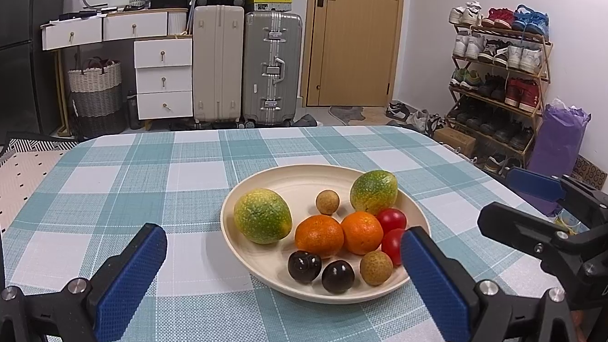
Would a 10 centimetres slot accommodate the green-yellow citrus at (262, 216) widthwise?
yep
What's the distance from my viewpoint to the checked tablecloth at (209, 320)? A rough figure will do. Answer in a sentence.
Along the camera's viewing axis, the checked tablecloth at (209, 320) is 20 centimetres out.
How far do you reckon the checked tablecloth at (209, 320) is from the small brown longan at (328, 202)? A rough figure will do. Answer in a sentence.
Measured in 3D, the distance from the checked tablecloth at (209, 320) to the small brown longan at (328, 202) is 20 centimetres.
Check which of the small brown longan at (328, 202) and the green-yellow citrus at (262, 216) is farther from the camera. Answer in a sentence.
Checking the small brown longan at (328, 202) against the green-yellow citrus at (262, 216), the farther from the camera turns out to be the small brown longan.
